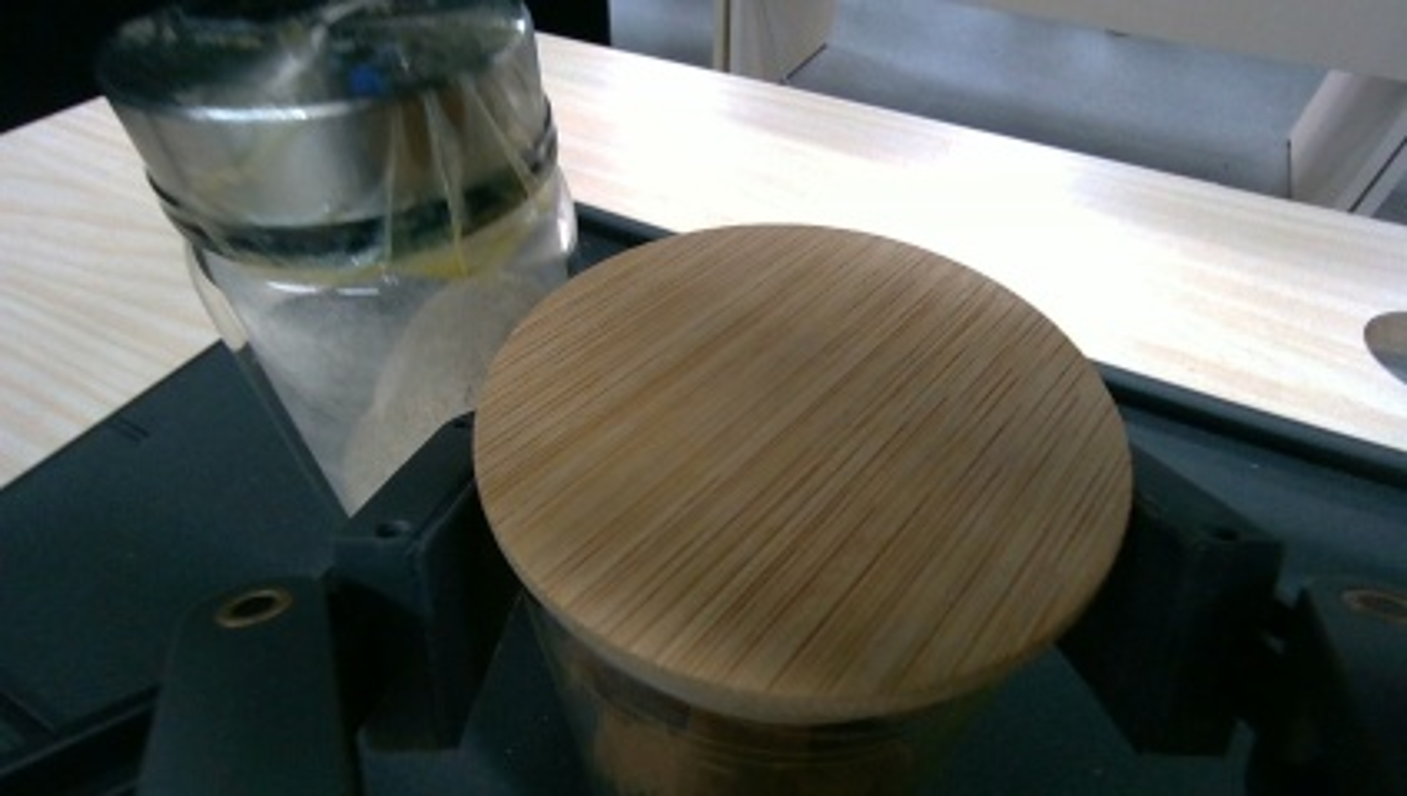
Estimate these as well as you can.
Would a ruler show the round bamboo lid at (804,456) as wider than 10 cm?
No

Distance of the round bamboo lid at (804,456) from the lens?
7.2 cm

